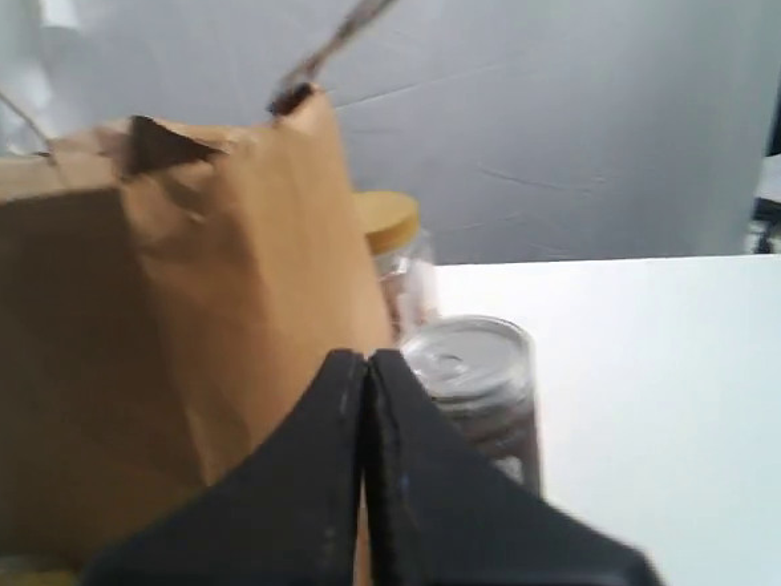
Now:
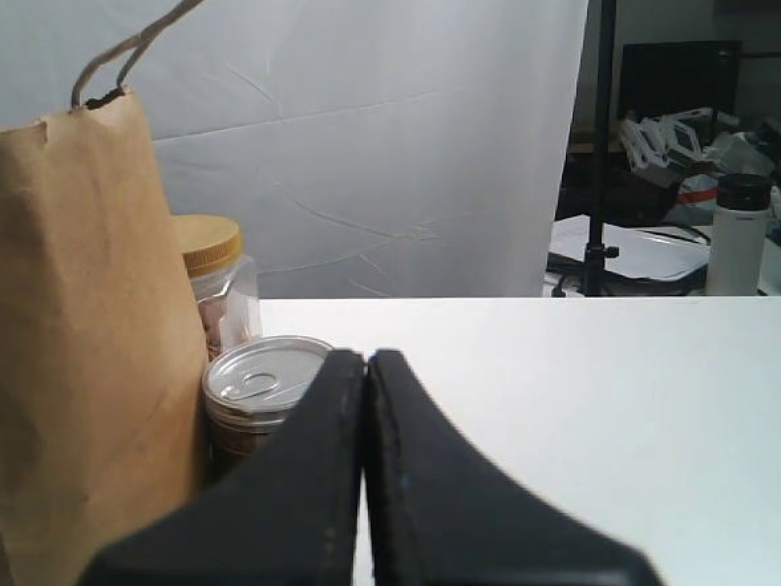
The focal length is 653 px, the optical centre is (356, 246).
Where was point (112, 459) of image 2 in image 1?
hidden
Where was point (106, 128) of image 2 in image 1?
[302, 133]
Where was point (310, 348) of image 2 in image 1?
[497, 332]
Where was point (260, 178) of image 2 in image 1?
[428, 138]
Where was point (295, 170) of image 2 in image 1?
[463, 128]
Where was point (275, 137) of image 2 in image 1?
[442, 95]
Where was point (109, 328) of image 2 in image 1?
[309, 328]
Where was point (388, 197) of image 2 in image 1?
[564, 150]
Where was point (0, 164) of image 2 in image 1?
[213, 186]
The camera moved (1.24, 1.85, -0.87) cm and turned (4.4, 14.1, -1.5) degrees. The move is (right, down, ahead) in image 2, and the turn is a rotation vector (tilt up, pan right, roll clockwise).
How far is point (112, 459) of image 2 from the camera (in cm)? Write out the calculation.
Same point in image 1: hidden, so can't triangulate
Depth ≈ 25.7 cm
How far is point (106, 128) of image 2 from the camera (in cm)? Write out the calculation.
Same point in image 1: (302, 133)
Lens distortion: small
Without the rotation = (302, 133) rotated by (-4.4, -14.1, 1.5) degrees = (137, 176)
Disparity in y = 176 − 128 = 48 px
Pixels from centre = 176 − 246 = -70 px
Depth = (focal length × move down − pixels from centre × move ahead) ÷ disparity = (653 × 1.85 − (-70) × (-0.87)) ÷ 48 = (1208.05 − 60.9) ÷ 48 = 1147.15 ÷ 48 = 23.9 cm
